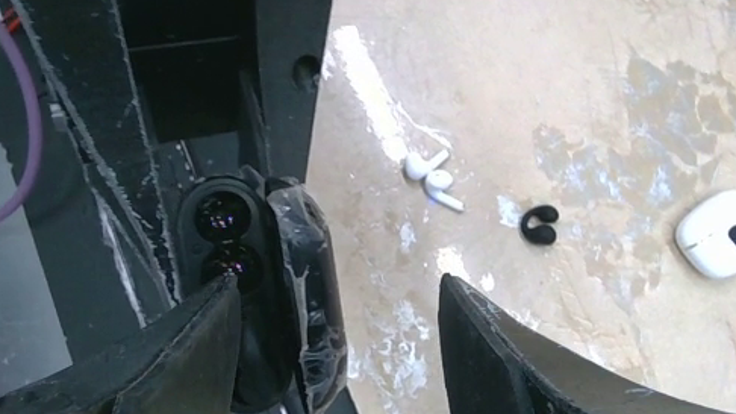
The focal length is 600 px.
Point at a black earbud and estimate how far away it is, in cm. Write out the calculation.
Position in the image: (541, 234)
Opposite edges: (539, 207), (539, 244)
Apparent size = 244 - 207 = 37 px
Real size ~ 2.4 cm
Distance from the camera = focal length * real size / apparent size = 600 * 2.4 / 37 = 38.9 cm
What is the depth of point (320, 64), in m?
0.157
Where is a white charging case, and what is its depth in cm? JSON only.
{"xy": [723, 237], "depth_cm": 35.7}
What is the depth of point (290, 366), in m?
0.158
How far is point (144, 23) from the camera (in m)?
0.157
